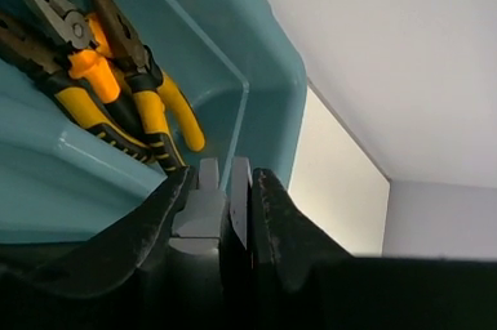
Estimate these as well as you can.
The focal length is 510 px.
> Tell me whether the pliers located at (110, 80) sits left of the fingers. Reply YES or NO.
YES
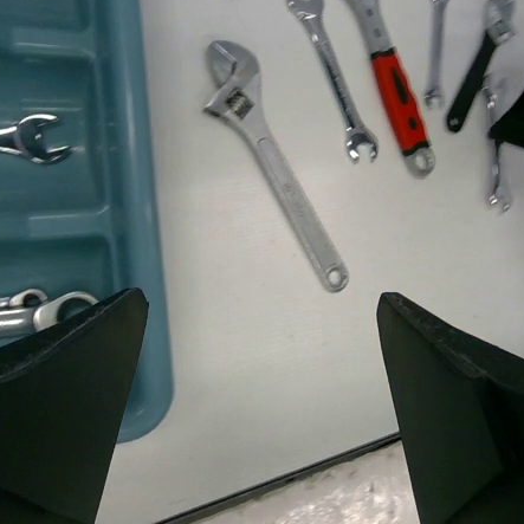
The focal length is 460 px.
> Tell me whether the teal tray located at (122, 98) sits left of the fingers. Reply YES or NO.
YES
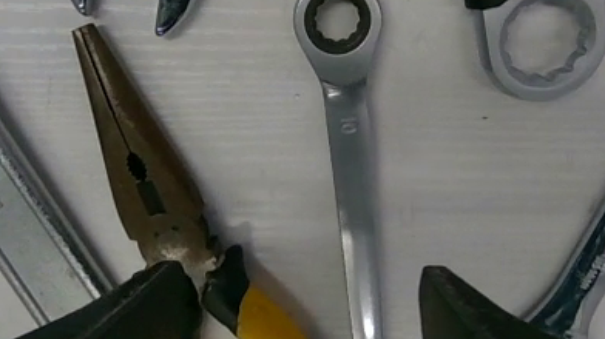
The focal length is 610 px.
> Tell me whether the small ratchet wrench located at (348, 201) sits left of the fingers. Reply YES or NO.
NO
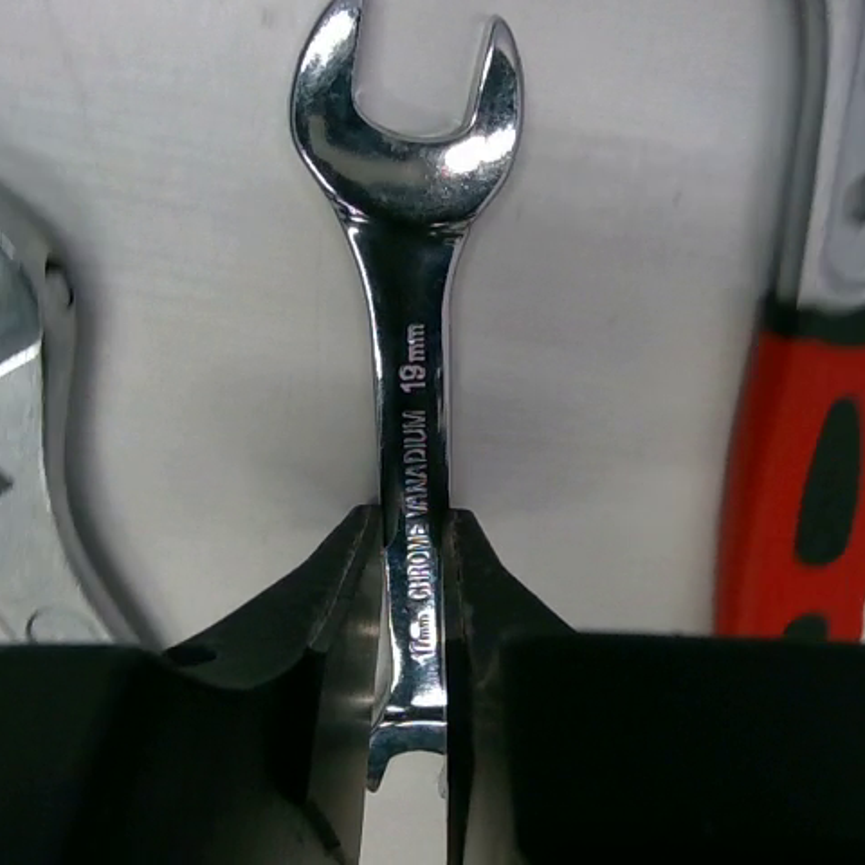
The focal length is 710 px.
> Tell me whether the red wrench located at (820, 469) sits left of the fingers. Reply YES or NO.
NO
